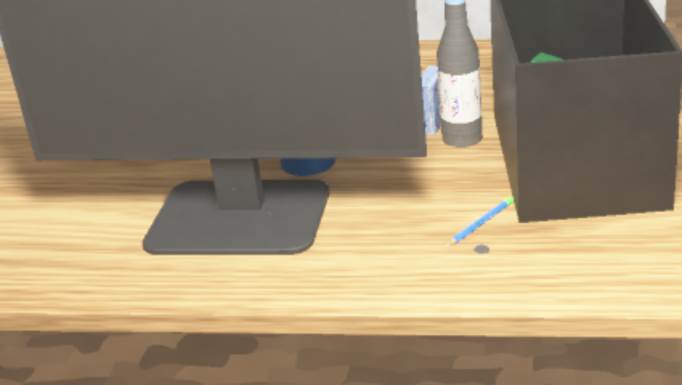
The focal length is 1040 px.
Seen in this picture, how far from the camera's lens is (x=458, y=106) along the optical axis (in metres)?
1.464

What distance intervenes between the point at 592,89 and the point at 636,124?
0.247 ft

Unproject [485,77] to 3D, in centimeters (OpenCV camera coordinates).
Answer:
(23.6, -18.8, 169.0)

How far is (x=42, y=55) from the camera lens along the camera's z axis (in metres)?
1.308

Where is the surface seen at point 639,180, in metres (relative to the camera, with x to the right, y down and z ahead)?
(0.373, -0.015, 1.277)

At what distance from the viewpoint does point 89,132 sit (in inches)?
53.40

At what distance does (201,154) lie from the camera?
1.348 metres

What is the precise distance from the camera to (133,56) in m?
1.289

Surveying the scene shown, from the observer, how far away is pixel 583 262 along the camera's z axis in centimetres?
122.7

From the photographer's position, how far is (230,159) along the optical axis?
1.356 m

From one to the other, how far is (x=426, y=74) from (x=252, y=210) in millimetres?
344

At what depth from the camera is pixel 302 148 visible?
131.8 centimetres

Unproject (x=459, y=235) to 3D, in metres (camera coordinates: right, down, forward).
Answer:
(0.147, 0.053, 1.291)

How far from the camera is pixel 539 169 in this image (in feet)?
4.174
